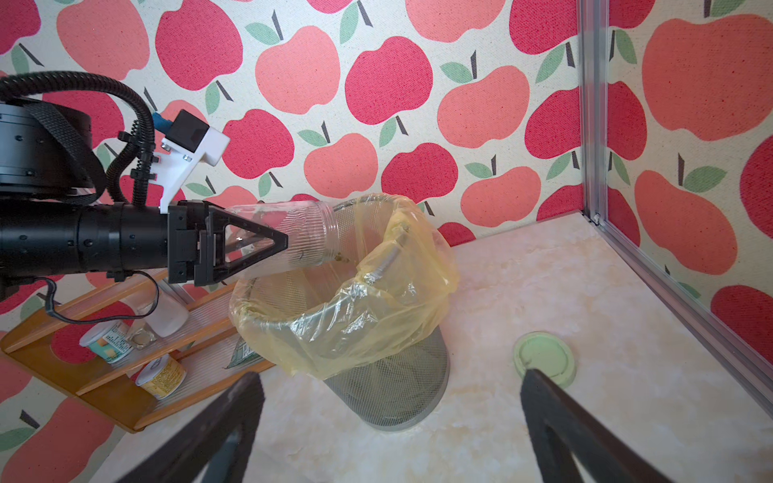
[request] Which of the gripper's sides, left or right, faces away from the lid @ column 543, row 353 from the wrist camera's view?
[reply] left
[request] If the lid swapped spots with whatever lies at the centre of the frame, would the lid head right or left?
[reply] left
